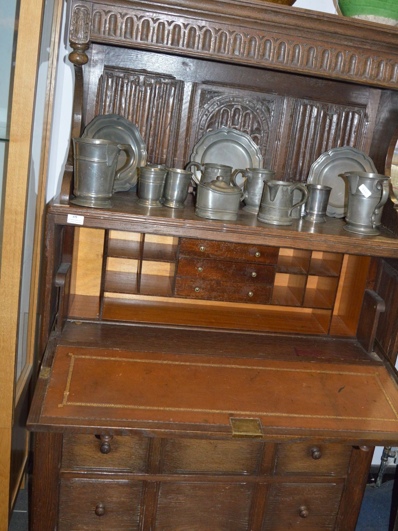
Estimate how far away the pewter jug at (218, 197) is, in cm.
174.4
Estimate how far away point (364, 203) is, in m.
1.839
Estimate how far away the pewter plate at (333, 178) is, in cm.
203.5
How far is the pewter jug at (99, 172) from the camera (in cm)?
166.9
